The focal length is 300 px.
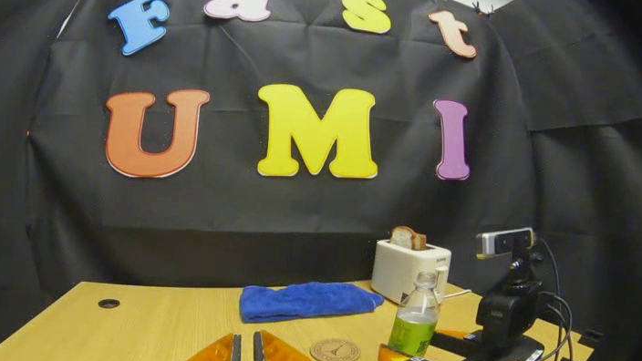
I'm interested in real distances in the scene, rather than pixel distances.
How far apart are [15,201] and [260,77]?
0.841m

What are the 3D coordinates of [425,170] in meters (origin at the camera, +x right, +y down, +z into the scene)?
(0.328, -0.041, 0.872)

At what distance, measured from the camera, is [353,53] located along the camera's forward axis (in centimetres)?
89.6

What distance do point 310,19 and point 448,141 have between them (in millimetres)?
647

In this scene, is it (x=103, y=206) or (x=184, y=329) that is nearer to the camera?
(x=184, y=329)

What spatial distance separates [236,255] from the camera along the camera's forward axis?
712 millimetres

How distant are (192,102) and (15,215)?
0.653 meters

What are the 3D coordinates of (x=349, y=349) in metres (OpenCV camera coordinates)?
(0.070, 0.327, 0.433)

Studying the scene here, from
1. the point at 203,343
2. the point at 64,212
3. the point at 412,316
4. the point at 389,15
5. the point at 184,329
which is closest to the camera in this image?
the point at 412,316

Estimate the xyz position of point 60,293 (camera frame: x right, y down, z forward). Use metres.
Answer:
(-0.751, 0.368, 0.541)

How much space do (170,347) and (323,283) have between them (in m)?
0.424

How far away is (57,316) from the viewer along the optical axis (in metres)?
0.340

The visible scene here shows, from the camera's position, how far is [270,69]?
0.821m

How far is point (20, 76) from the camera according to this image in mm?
475

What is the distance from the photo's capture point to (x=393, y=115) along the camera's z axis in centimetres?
88.6

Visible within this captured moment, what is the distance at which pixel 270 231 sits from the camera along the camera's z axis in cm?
74.1

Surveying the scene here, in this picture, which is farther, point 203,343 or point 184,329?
point 184,329

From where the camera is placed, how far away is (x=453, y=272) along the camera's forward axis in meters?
0.873

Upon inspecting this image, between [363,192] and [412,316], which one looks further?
[363,192]

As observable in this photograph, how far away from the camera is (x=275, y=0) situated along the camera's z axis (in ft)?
2.878

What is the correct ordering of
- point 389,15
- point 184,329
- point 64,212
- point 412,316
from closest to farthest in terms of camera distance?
point 412,316
point 184,329
point 64,212
point 389,15

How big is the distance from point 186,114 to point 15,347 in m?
0.772

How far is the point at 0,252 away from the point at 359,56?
50.34 inches
